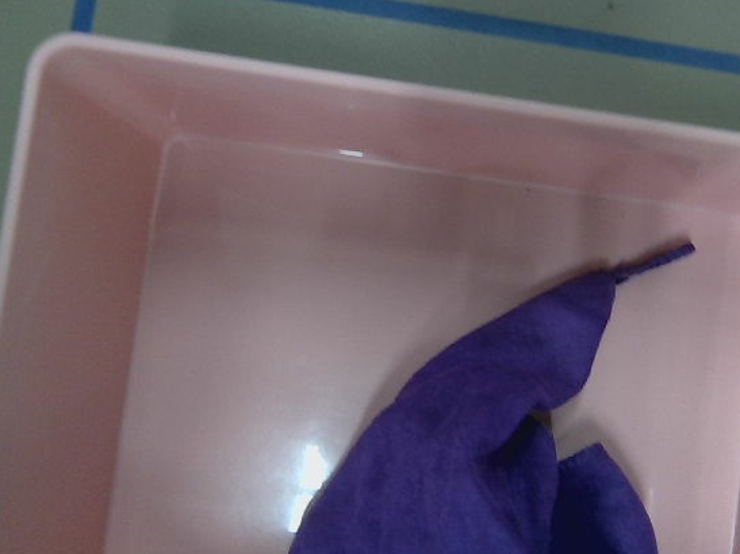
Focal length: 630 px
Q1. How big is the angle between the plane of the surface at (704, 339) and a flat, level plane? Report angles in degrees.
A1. 1°

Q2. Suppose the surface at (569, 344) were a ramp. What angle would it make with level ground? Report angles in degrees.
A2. 8°

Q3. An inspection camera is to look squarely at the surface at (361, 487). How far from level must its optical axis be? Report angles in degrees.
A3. 53°

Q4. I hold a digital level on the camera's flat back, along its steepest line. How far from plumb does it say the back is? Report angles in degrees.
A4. 88°

